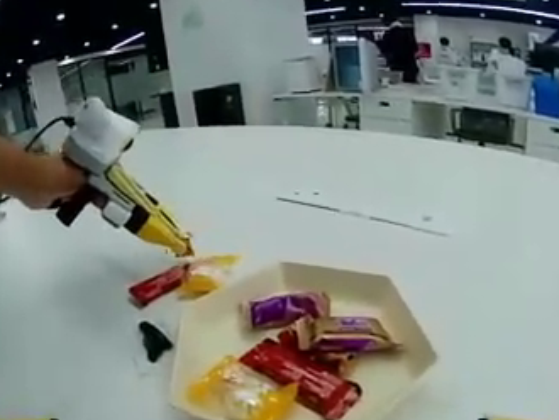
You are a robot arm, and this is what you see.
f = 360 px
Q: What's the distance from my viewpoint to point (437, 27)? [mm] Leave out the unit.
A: 5588
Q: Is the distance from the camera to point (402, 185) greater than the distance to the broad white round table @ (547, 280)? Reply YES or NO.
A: YES
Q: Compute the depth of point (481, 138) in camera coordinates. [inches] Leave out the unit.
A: 111.8
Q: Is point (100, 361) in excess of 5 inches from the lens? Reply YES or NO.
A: YES
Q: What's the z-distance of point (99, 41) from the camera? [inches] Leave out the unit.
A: 203.1
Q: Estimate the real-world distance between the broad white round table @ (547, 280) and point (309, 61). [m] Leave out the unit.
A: 2.656
